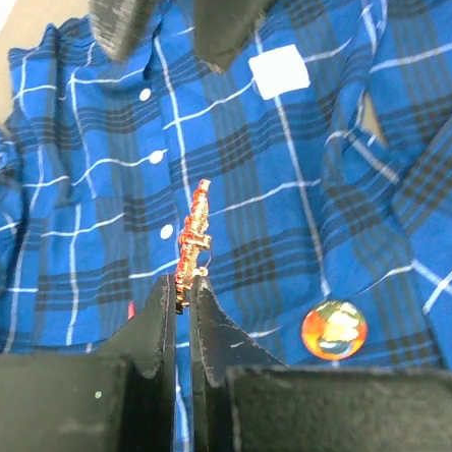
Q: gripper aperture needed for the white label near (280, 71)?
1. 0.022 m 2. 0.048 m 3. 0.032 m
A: 2
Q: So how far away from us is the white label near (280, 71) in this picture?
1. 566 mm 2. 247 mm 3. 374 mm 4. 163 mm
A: 3
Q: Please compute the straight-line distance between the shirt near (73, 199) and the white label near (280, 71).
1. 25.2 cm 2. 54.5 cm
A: 1
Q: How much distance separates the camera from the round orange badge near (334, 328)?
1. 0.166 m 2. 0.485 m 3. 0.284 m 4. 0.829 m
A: 3
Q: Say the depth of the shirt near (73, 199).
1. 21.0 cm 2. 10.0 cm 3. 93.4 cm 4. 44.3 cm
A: 4
